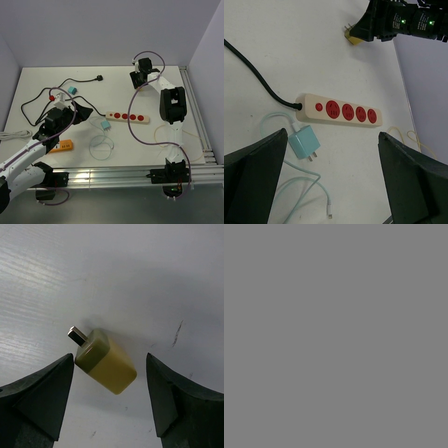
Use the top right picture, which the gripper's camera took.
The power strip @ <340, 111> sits 37.6cm from the camera.
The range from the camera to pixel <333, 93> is 41.7cm.
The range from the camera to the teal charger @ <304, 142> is 30.2cm.
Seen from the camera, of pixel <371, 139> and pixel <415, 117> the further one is pixel <415, 117>.
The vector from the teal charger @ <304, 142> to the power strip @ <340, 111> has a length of 10.9cm.
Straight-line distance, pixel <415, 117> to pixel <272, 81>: 64.9cm.
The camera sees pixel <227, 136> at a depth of 24.7cm.
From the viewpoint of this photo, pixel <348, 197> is 37.9cm away.
